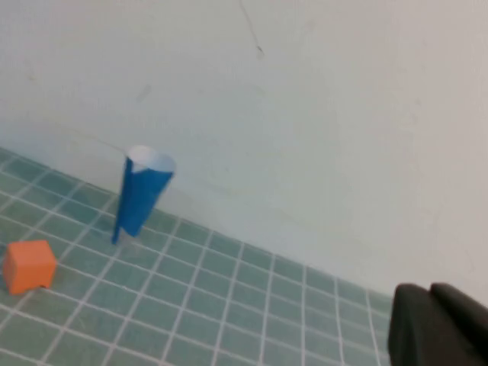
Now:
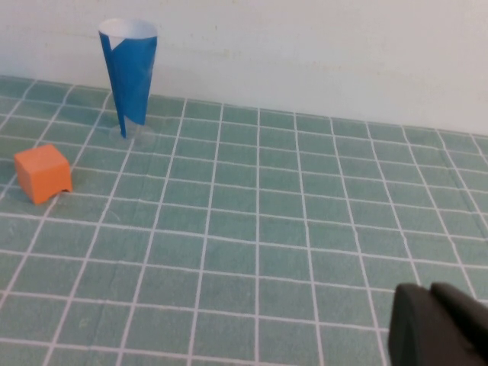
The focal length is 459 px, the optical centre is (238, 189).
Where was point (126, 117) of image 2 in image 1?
[122, 228]
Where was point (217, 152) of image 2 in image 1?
[195, 277]
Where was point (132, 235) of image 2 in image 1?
[91, 347]
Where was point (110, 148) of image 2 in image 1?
[97, 251]
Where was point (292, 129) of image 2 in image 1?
[268, 269]
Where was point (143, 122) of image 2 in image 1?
[135, 234]
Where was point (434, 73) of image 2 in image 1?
[405, 251]
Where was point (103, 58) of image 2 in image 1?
[116, 166]
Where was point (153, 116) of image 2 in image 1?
[146, 228]
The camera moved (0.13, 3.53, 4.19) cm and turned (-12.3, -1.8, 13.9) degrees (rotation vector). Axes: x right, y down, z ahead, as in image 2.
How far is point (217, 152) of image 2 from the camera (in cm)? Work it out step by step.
In image 1: (195, 277)
Lens distortion: small
Without the rotation = (195, 277) rotated by (12.3, 1.8, -13.9) degrees = (220, 184)
Disparity in y = 184 − 152 = 32 px
Pixels from centre = 184 − 189 = -5 px
Depth = (focal length × move down − pixels from centre × move ahead) ÷ disparity = (459 × 3.53 − (-5) × 4.19) ÷ 32 = (1620.27 − (-20.95)) ÷ 32 = 1641.22 ÷ 32 = 51.3 cm
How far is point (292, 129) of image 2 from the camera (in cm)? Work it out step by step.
In image 1: (268, 269)
Lens distortion: small
Without the rotation = (268, 269) rotated by (12.3, 1.8, -13.9) degrees = (288, 160)
Disparity in y = 160 − 129 = 31 px
Pixels from centre = 160 − 189 = -29 px
Depth = (focal length × move down − pixels from centre × move ahead) ÷ disparity = (459 × 3.53 − (-29) × 4.19) ÷ 31 = (1620.27 − (-121.51)) ÷ 31 = 1741.78 ÷ 31 = 56.2 cm
